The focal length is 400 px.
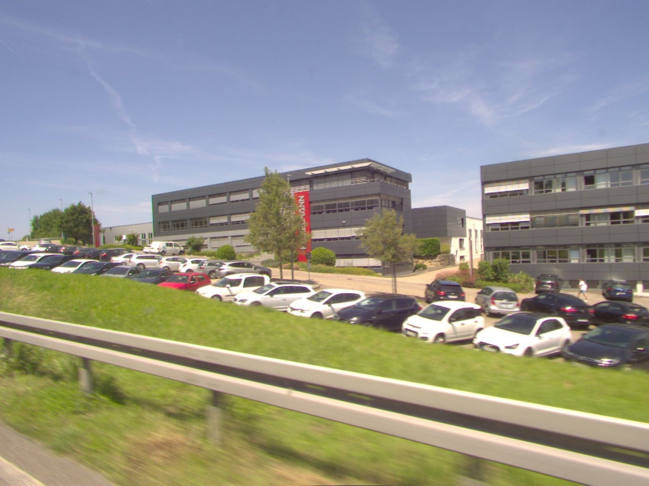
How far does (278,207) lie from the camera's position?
29688 mm

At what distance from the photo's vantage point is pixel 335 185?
55.1 m

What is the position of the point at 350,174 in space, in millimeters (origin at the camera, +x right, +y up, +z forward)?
(3496, 8847, 53661)

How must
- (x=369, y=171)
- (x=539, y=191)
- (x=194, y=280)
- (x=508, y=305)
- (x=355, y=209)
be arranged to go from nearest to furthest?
(x=508, y=305) → (x=194, y=280) → (x=539, y=191) → (x=369, y=171) → (x=355, y=209)

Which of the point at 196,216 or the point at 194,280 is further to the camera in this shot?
the point at 196,216

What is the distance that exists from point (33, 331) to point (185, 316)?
19.0 ft

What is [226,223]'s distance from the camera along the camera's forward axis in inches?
2832

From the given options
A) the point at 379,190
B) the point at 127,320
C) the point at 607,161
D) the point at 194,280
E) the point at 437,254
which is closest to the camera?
the point at 127,320

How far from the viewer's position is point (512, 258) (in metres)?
41.8

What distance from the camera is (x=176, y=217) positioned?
73626mm

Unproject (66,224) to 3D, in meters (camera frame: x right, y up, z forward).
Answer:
(-50.15, 3.51, 80.86)

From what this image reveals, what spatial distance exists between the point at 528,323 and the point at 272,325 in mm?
10547

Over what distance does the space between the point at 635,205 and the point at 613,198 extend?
5.67 feet

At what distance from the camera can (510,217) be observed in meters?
38.9

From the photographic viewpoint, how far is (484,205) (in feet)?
132

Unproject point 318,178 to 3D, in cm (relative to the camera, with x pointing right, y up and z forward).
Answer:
(-79, 874, 5660)

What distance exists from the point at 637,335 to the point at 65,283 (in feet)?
67.0

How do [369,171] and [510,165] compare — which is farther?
[369,171]

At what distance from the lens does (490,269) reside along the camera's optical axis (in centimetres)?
3708

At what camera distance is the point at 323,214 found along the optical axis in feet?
170

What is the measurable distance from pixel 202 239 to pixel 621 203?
54068 millimetres

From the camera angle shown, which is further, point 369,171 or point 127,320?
point 369,171

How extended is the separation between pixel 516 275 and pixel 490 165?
36.6 feet
